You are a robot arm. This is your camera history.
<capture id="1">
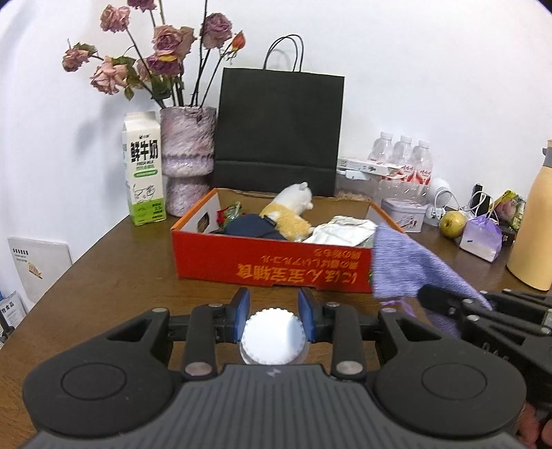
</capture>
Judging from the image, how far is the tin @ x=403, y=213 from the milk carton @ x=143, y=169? 57.3 centimetres
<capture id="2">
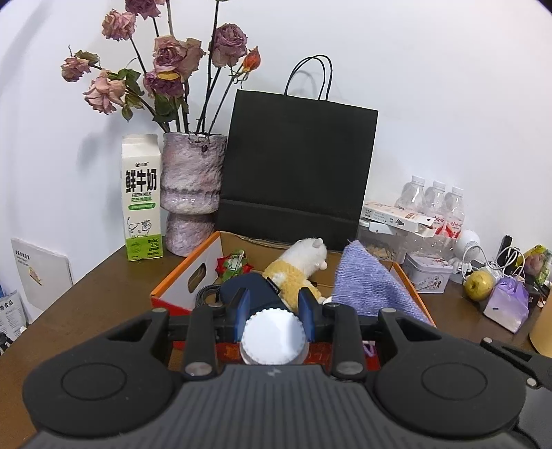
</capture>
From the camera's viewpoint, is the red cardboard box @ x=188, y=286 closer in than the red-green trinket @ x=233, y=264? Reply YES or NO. YES
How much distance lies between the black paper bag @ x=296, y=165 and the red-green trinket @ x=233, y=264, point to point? 19.8 centimetres
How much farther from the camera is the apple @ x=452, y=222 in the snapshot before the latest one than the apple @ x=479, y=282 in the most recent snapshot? 10.0 centimetres
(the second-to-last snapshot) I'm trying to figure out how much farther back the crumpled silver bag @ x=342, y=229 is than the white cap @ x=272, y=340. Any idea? 25.4 centimetres
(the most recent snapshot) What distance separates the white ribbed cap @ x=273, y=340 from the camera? 12.4 centimetres
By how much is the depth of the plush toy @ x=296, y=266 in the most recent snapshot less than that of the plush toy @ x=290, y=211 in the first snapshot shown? 6.1 centimetres
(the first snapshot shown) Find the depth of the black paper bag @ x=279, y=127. 48.9 centimetres
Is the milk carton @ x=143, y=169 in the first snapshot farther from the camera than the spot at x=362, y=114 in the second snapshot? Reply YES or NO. YES
